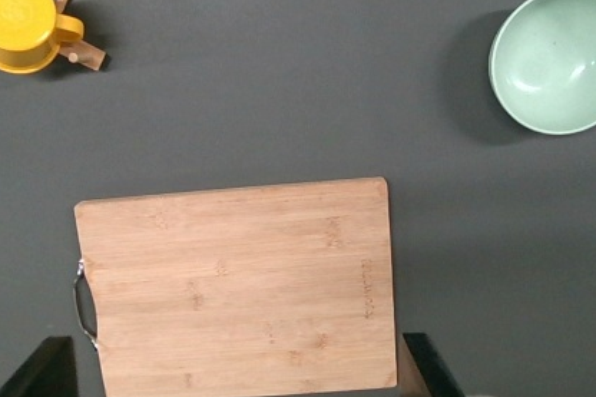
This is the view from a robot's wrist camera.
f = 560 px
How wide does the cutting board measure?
around 0.327 m
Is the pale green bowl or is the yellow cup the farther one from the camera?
the pale green bowl
